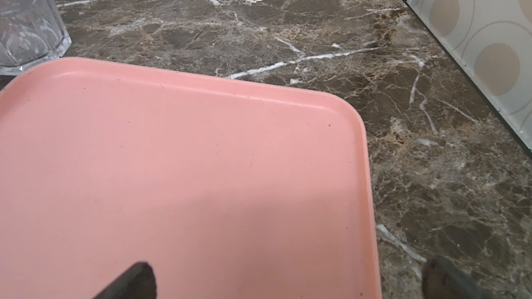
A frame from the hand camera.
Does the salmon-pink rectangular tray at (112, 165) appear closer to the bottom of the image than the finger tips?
No.
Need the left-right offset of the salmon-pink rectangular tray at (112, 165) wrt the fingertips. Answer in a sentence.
In the left-right direction, the salmon-pink rectangular tray is displaced from the claw by 0.12 metres to the left.
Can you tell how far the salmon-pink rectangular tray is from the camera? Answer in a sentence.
The salmon-pink rectangular tray lies at roughly 0.19 metres from the camera.
